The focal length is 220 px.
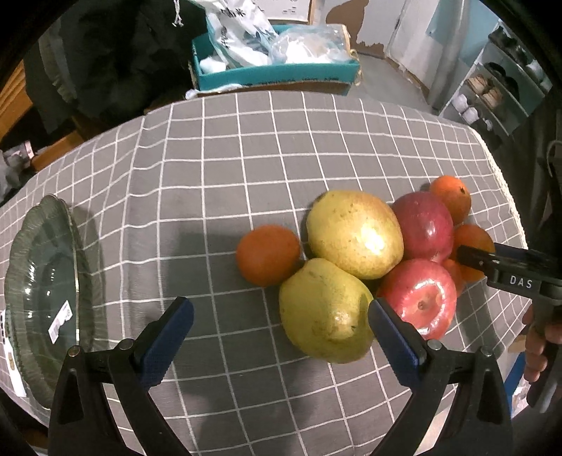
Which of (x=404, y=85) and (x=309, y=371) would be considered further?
(x=404, y=85)

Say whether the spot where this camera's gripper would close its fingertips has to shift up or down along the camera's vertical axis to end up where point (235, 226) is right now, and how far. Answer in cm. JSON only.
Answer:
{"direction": "up", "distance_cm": 4.4}

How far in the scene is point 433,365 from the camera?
50 millimetres

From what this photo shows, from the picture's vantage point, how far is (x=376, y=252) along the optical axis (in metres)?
0.136

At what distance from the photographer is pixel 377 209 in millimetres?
142

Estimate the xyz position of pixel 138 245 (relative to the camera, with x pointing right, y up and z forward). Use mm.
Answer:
(-120, -7, 154)

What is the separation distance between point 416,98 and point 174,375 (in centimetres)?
165.2

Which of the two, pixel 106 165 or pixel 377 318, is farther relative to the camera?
pixel 106 165

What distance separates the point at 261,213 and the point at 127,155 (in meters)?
0.172

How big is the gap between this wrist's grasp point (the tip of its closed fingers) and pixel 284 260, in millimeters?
23

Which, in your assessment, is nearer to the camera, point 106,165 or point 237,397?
point 237,397

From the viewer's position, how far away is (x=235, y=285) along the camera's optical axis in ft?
0.549

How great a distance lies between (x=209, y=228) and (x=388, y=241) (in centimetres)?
14.2

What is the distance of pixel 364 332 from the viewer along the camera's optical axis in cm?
11.6

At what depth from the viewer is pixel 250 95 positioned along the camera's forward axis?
8.76 inches

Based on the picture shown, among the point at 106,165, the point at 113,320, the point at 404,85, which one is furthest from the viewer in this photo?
the point at 404,85

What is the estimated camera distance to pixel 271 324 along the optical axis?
0.162 meters

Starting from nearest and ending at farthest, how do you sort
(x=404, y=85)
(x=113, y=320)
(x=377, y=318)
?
(x=377, y=318) → (x=113, y=320) → (x=404, y=85)

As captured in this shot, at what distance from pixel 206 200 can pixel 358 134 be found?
201 mm

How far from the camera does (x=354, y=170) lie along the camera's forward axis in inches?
8.97

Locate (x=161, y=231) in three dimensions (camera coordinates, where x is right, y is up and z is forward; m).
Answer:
(-0.100, 0.004, 0.163)

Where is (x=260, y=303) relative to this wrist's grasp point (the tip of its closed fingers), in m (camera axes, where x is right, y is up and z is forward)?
(-0.015, -0.019, 0.037)

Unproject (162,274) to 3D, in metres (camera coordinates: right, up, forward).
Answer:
(-0.094, -0.030, 0.152)

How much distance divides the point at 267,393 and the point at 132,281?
14.1 cm

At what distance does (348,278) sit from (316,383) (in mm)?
95

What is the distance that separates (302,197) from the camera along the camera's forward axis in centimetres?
20.8

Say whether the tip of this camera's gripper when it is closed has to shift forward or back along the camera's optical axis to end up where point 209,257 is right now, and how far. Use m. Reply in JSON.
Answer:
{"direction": "forward", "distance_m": 0.039}
